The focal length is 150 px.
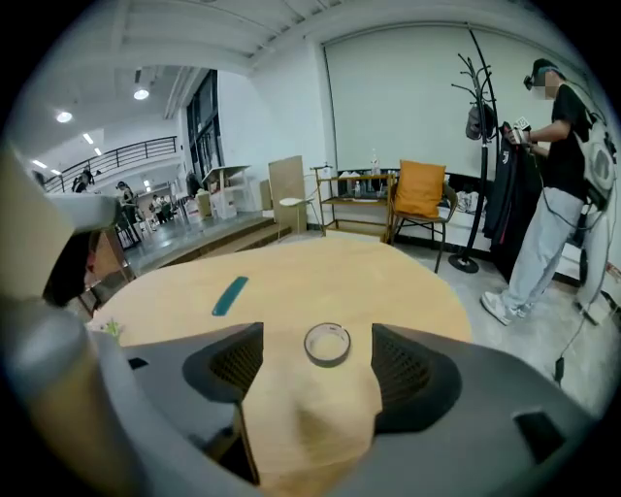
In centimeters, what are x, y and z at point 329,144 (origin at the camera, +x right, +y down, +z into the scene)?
(18.9, -122.7, 143.1)

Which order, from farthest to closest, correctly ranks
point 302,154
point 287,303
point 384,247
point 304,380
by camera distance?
point 302,154 → point 384,247 → point 287,303 → point 304,380

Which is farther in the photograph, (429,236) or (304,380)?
(429,236)

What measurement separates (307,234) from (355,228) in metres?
0.618

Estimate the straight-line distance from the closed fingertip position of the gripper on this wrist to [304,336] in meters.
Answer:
0.103

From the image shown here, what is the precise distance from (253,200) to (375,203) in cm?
187.6

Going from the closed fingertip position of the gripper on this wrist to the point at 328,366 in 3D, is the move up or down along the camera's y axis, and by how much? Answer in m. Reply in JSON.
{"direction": "down", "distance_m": 0.080}

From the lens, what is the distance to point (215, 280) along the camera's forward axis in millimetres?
324

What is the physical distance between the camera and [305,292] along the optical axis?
10.54 inches

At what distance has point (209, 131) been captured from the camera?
2.863 meters

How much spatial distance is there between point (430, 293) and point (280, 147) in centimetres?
218.0

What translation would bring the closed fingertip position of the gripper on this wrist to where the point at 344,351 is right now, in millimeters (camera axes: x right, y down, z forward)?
(45, 65, 45)

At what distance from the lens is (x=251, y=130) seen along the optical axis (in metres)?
1.791

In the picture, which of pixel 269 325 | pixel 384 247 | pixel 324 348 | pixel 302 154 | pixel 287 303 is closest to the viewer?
pixel 324 348

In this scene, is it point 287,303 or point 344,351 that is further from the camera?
point 287,303

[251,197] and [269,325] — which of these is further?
[251,197]

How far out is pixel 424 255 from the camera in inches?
45.16

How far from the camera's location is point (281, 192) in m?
1.959

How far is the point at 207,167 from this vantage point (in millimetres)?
3555

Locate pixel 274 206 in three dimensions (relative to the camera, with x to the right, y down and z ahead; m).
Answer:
(-0.588, -0.699, 2.126)

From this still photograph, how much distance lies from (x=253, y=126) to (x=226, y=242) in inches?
71.93

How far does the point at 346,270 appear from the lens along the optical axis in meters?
0.322

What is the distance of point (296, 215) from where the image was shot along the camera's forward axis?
1.949 metres

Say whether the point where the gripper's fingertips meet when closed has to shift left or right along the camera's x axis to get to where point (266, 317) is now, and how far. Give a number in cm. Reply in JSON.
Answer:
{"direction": "left", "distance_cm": 6.8}

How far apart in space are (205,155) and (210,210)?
2666 millimetres

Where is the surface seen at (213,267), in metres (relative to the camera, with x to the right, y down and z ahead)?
(-0.292, 0.045, 0.383)

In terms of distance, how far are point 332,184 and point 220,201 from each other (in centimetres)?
164.0
